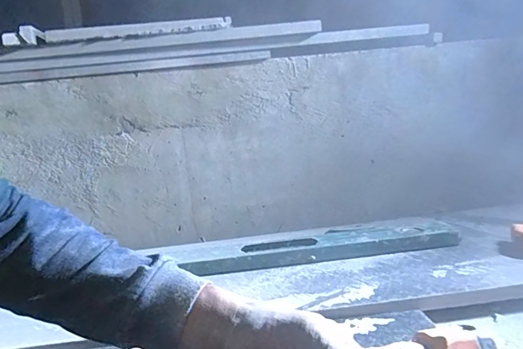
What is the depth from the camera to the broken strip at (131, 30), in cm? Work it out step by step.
Edge pixels: (1, 37), (228, 27)
Physical size parallel to the image plane ≈ 39.5 cm
Size in pixels = √((228 - 1)² + (37 - 27)²) = 227 px
Focal length ≈ 400 px
Depth = focal length × physical size / size in pixels = 400 × 39.5 / 227 = 69.6 cm
